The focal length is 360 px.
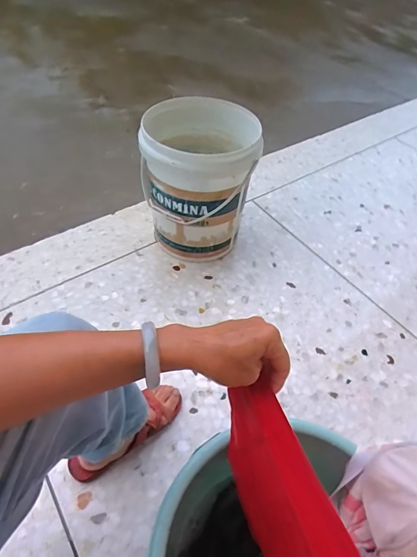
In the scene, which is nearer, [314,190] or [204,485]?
[204,485]

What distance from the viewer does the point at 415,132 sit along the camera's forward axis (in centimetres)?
174.8

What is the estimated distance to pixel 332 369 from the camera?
0.88 metres

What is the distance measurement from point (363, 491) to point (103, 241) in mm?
942

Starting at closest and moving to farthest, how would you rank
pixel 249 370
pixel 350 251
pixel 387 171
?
pixel 249 370, pixel 350 251, pixel 387 171

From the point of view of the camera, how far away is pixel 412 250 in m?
1.19

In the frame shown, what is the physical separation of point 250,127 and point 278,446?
0.91 meters

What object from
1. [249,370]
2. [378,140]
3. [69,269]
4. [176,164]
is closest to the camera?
[249,370]

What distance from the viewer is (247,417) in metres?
0.39

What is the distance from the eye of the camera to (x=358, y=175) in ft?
4.76

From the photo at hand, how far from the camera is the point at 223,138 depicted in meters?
1.05

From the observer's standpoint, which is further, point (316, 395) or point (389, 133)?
point (389, 133)

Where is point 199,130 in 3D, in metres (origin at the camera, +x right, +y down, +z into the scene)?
(-0.027, -0.425, 1.021)

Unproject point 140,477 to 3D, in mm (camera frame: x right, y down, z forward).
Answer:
(-134, 390, 700)

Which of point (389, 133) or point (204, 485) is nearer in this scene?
point (204, 485)

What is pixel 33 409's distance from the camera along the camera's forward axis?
11.58 inches

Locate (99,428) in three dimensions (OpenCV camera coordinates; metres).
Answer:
(-0.120, 0.165, 0.394)

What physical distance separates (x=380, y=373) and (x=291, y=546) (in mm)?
619

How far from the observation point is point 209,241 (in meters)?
1.02

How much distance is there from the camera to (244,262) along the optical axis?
1.09 m

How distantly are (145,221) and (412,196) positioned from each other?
1.05 meters

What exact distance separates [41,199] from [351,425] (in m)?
1.23

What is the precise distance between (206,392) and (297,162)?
1050 millimetres
